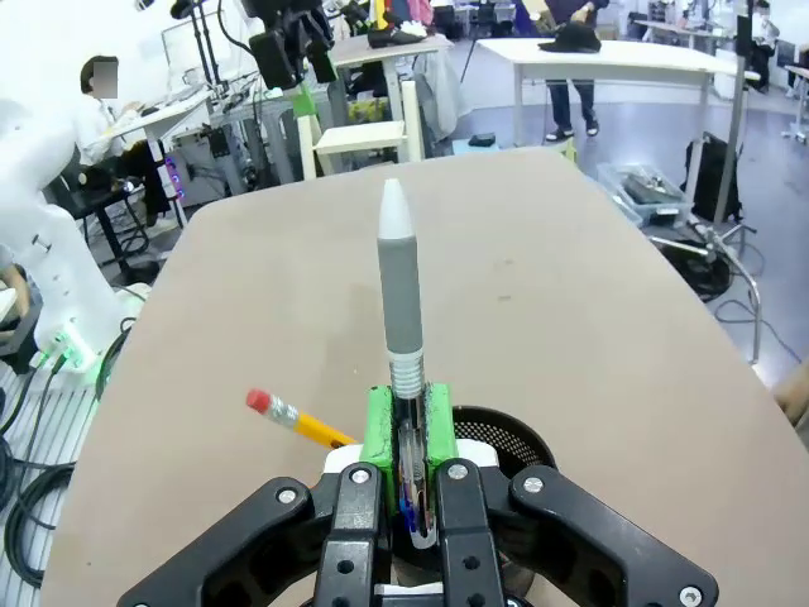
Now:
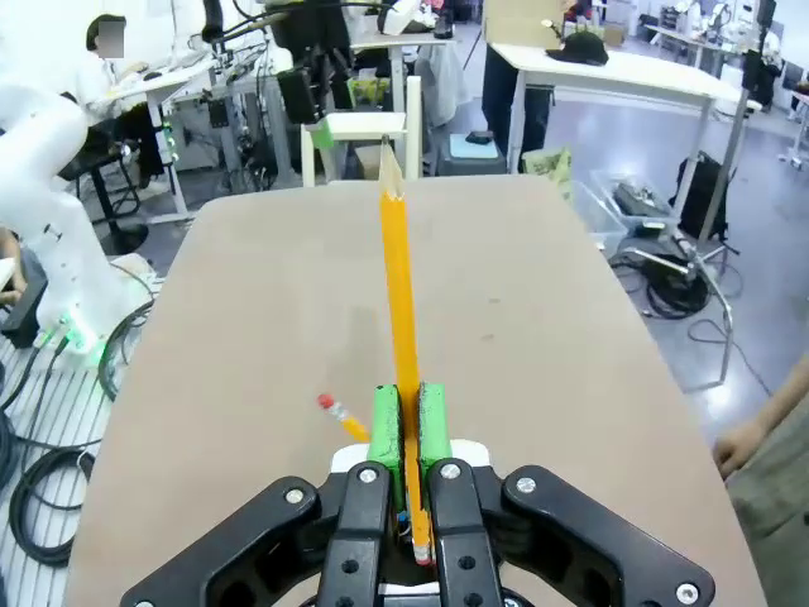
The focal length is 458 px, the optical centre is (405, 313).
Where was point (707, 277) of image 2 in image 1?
[728, 257]
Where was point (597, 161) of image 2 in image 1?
[603, 156]
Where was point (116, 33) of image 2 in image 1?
[110, 73]
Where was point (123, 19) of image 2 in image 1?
[115, 59]
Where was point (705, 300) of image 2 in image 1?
[729, 281]
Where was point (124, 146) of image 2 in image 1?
[126, 182]
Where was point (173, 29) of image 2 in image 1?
[167, 67]
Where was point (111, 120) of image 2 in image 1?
[112, 158]
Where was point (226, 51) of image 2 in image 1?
[221, 82]
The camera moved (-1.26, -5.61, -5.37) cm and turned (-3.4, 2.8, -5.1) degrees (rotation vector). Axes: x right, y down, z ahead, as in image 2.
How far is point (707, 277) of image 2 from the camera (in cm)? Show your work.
In image 1: (728, 257)
Lens distortion: too large to triangulate
Depth by eye ~ 165.7 cm
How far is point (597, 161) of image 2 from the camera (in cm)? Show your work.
In image 1: (603, 156)
Lens distortion: too large to triangulate
Depth by eye ~ 276.9 cm
